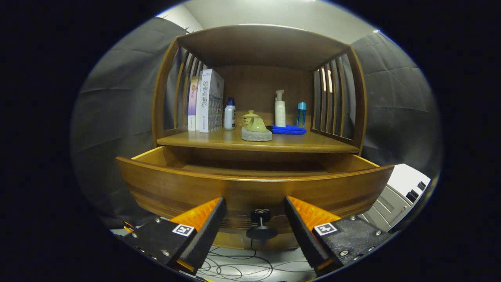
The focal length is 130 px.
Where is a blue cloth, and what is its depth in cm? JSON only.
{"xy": [291, 129], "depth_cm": 43.5}
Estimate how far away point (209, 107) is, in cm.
37.6
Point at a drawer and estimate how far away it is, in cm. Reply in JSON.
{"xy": [178, 176], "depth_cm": 13.3}
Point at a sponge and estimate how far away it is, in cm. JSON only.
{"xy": [249, 135], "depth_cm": 28.9}
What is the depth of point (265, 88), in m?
0.540
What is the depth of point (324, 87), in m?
0.414
